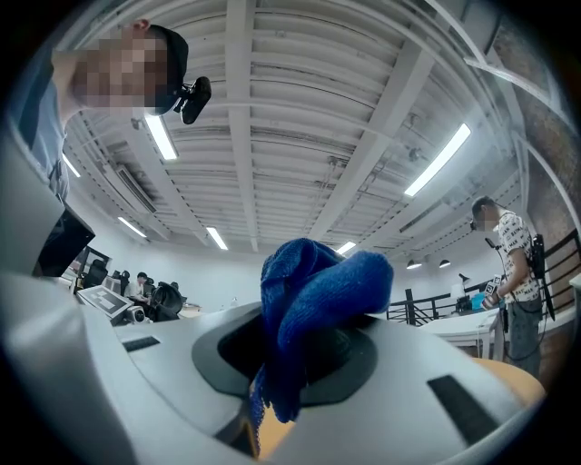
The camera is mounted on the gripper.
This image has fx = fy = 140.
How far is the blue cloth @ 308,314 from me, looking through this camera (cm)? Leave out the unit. 6.6
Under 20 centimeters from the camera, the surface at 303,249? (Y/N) Y.
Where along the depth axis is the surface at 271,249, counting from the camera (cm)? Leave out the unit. 399.8
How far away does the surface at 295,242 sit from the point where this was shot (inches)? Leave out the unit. 3.6
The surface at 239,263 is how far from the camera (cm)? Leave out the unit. 364.4
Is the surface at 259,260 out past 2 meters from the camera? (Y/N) Y.
